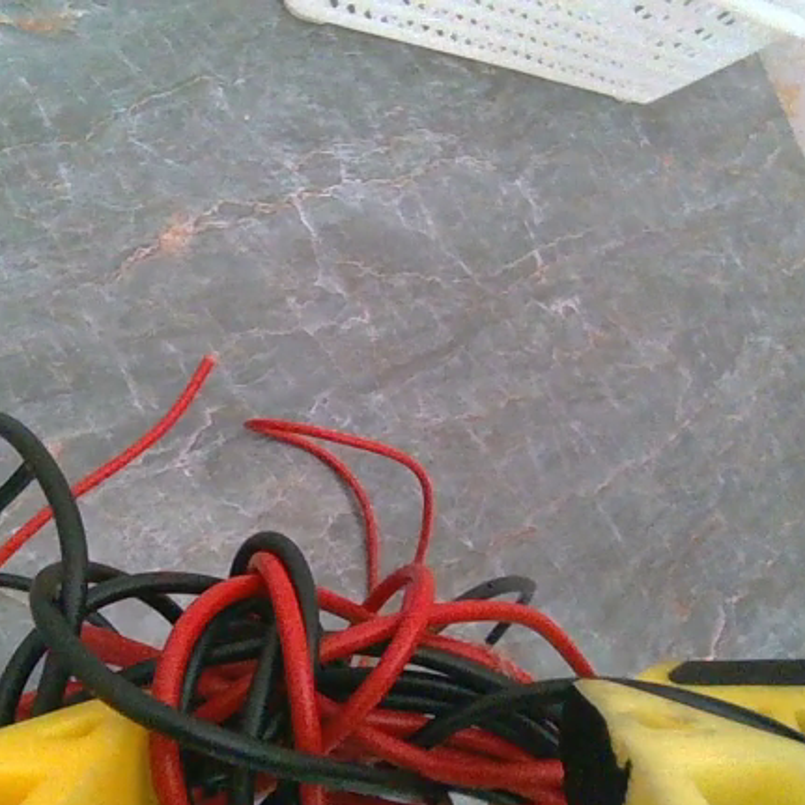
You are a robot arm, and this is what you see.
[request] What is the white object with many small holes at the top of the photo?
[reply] It appears to be a perforated plastic basket.
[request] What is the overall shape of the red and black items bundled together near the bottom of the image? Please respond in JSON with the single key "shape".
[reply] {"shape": "tangled loops"}
[request] Before grasping the spot near column 309, row 673, what lateral and vertical alignment move is needed? Use a full sentence.
[reply] To line the gripper up with the spot near column 309, row 673, it should move 7mm left and 8mm up.
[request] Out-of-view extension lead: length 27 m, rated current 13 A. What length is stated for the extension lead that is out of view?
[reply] The stated length of the extension lead is 27 m.
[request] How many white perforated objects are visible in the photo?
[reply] There is one white perforated object visible.
